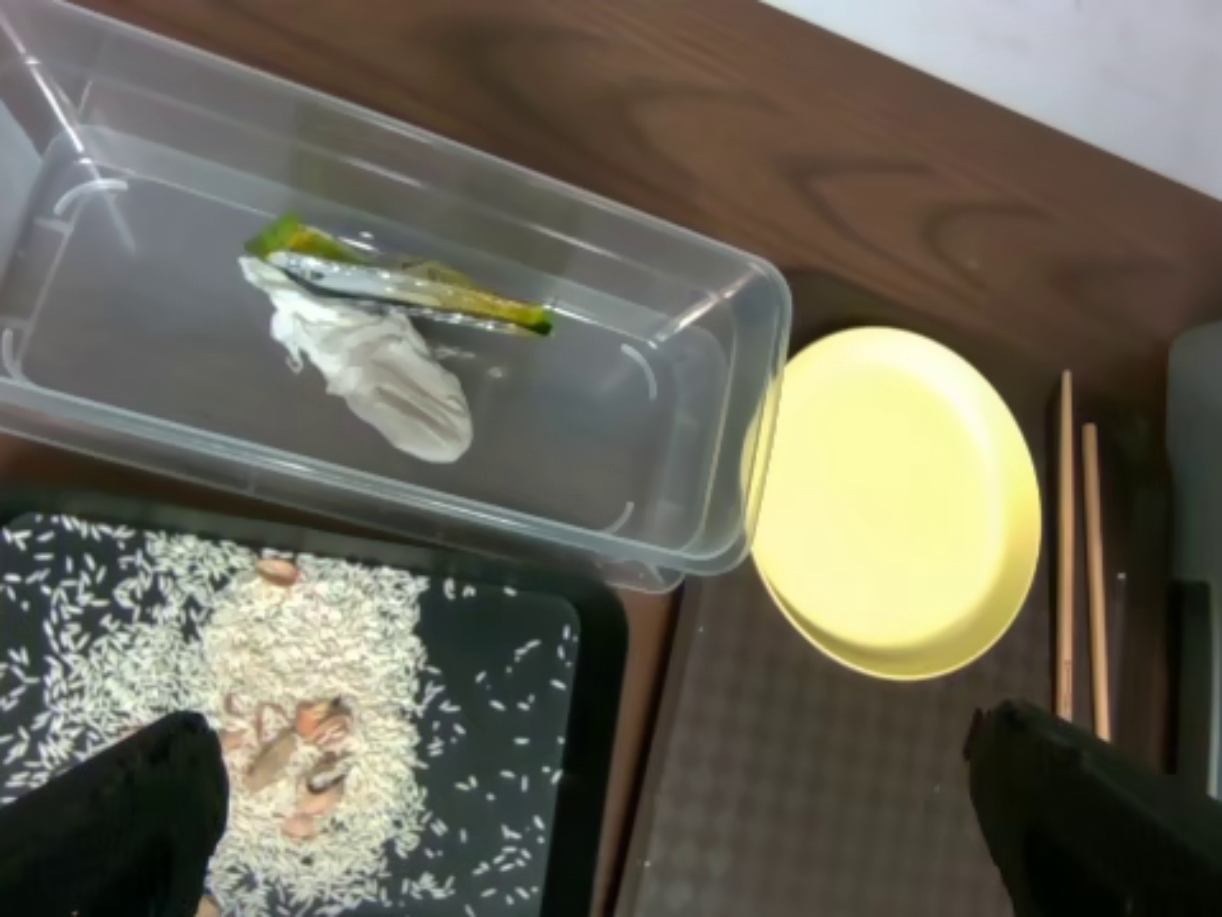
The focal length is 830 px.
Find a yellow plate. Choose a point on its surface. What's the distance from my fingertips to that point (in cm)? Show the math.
Where the fingertips would meet: pixel (580, 752), depth ≈ 9.5 cm
Yellow plate: pixel (897, 538), depth ≈ 45.1 cm
Forward = object depth - fingertip depth = 45.1 - 9.5 = 35.6 cm
Right of the fingertips ≈ 16.9 cm
Down from the fingertips ≈ 1.0 cm
Straight-line distance = √(forward² + right² + down²) = √(35.6² + 16.9² + 1.0²) = 39.4 cm
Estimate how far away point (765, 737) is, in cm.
41.1
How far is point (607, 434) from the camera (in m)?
0.410
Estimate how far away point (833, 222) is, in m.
0.479
